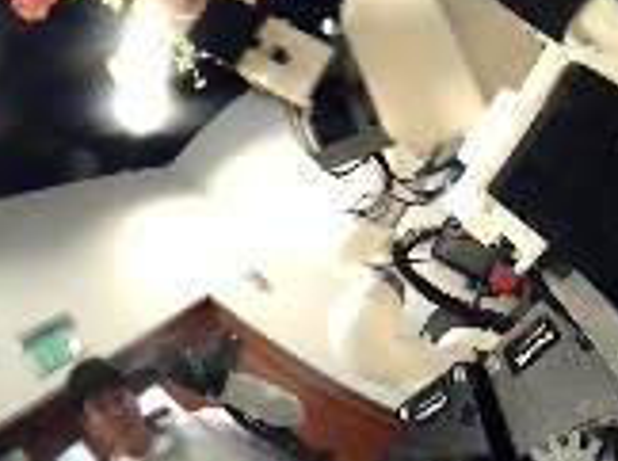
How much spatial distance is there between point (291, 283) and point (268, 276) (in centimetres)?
16.7

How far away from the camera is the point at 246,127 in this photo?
2895 millimetres

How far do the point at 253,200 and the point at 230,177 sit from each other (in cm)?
36.1

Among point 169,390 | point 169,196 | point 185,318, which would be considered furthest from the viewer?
point 169,196

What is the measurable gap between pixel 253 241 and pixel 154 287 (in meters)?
0.762

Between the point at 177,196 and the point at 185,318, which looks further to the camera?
the point at 177,196

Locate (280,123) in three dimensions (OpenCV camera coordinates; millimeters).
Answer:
(-329, -1092, 2897)

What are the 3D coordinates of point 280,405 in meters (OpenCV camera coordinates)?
(-0.080, 0.395, 0.617)

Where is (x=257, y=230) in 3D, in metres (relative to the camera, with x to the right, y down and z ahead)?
(-0.399, 0.005, 2.270)

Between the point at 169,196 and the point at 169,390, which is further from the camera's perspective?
the point at 169,196

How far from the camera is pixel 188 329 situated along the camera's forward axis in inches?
63.52

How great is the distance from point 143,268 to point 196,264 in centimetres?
36.9

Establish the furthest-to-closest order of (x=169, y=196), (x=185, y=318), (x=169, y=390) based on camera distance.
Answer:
(x=169, y=196), (x=185, y=318), (x=169, y=390)

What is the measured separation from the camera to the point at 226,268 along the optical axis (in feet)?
6.678

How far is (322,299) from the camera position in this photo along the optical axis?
1921 mm

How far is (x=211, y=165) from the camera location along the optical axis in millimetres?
2670

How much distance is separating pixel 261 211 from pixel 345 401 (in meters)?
1.503

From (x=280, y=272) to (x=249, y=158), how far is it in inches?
47.23

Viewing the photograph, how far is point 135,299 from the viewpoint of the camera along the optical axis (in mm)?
1711

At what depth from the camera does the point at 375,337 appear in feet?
1.253

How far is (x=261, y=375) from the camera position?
1494mm

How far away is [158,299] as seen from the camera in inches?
69.32
